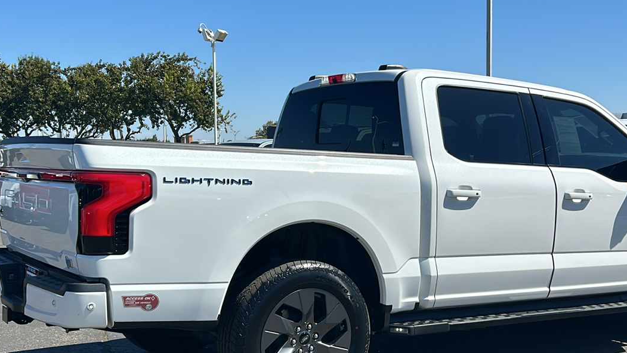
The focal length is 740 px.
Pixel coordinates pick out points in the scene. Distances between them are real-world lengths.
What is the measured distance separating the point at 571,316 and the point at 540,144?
1208mm

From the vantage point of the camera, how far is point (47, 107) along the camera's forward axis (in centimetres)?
4909

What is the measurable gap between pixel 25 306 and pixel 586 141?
12.6 feet

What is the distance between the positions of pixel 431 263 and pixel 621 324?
299 cm

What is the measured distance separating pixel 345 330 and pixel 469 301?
0.90 metres

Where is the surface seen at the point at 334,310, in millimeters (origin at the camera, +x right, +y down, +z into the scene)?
(122, 755, 4173)

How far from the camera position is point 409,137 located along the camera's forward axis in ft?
15.1

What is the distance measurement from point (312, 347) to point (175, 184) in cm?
121

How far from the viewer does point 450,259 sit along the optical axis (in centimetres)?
454

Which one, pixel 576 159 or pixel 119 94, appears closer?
pixel 576 159

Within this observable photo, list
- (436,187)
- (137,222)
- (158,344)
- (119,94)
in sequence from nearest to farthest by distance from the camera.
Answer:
(137,222), (436,187), (158,344), (119,94)

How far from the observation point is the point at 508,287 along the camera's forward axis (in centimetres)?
475

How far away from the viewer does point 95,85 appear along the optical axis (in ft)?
159

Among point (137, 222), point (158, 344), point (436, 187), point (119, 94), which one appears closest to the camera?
point (137, 222)

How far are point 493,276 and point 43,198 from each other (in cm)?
268

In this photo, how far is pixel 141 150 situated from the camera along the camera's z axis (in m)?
3.71

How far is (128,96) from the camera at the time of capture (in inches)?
1879

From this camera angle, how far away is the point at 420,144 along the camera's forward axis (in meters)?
4.57

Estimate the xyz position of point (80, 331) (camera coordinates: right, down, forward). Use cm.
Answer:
(-194, 130, 636)

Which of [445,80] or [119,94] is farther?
[119,94]

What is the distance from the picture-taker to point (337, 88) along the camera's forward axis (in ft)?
17.3

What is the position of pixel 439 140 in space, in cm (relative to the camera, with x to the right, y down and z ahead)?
(79, -23, 463)

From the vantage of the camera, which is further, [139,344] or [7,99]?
[7,99]
